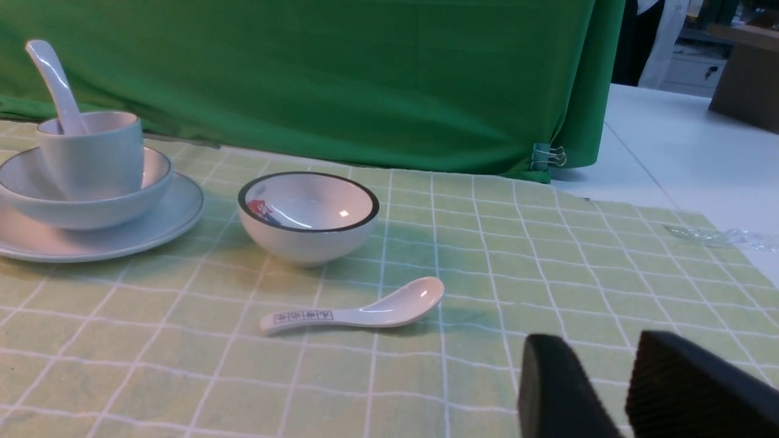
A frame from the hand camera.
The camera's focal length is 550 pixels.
Starting from the middle of the photo, should the arm slide right or left to avoid the cup?
[1] right
[2] left
1
For the longest reach from an image edge to the cup, should the arm enter from the right or left edge?
[1] left
[2] right
2
